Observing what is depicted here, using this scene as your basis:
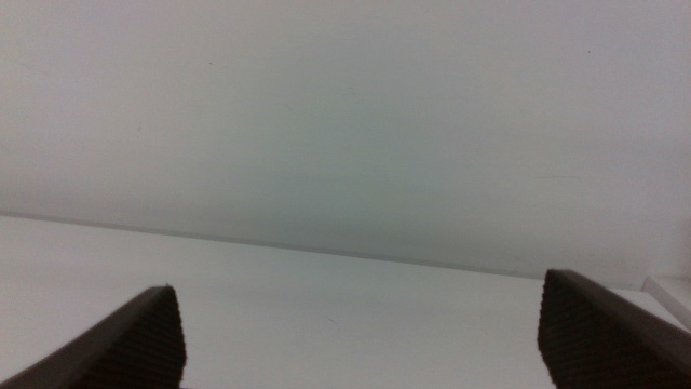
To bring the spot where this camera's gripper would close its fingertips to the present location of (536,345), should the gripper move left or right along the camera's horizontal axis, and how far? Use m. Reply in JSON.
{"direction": "right", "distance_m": 0.193}

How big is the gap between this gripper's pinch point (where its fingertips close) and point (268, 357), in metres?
0.322

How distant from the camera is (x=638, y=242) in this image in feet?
2.165

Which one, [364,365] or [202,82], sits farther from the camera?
[202,82]

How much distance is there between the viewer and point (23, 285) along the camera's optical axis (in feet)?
1.517

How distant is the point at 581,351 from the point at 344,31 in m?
0.512

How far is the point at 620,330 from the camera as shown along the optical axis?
0.093m

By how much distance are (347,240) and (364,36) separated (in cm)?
26.2

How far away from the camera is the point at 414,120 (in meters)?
0.599

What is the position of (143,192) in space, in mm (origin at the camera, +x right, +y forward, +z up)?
(-252, 632, 5)

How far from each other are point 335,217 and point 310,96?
16.2cm

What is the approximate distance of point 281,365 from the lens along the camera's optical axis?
1.345ft

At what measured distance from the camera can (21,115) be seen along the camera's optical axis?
59.6 centimetres

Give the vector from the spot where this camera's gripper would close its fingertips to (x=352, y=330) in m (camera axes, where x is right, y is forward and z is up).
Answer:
(0.006, 0.355, -0.097)

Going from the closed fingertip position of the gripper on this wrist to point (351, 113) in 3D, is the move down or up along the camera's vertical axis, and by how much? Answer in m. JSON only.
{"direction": "up", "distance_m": 0.133}

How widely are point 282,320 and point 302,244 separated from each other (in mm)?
197

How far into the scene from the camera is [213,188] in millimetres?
631

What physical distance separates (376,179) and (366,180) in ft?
0.041

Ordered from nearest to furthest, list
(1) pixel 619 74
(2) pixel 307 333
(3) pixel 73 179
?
(2) pixel 307 333
(1) pixel 619 74
(3) pixel 73 179

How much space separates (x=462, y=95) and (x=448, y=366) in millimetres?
315

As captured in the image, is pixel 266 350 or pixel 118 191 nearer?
pixel 266 350

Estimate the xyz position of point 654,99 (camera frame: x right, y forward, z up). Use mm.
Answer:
(381, 589, 117)

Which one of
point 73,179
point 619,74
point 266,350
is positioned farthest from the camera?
point 73,179

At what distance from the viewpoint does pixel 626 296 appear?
25.06 inches

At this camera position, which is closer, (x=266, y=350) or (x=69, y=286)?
(x=266, y=350)

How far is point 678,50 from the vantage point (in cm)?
56.7

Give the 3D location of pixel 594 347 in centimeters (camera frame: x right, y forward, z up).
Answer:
(5.1, 9.7, -3.0)
